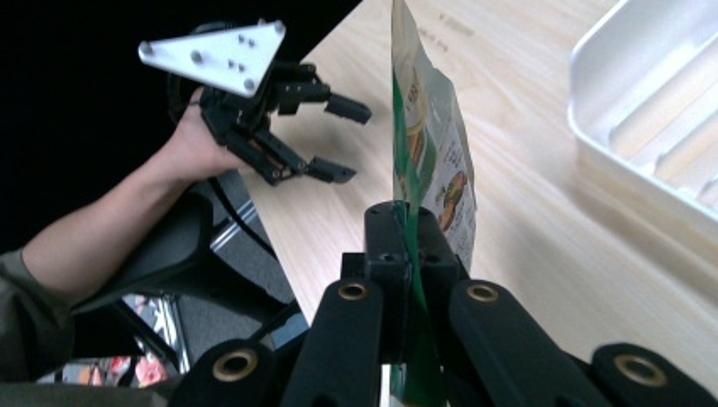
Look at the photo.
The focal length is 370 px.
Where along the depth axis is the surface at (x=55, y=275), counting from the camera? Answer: 15.2 inches
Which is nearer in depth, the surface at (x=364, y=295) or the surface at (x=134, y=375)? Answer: The surface at (x=364, y=295)
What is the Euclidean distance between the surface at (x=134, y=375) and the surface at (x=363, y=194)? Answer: 53.4 inches
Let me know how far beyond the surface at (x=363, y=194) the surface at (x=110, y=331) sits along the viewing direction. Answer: 31.8 inches
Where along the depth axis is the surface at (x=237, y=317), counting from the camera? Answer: 48.2 inches
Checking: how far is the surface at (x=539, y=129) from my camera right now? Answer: 11.3 inches
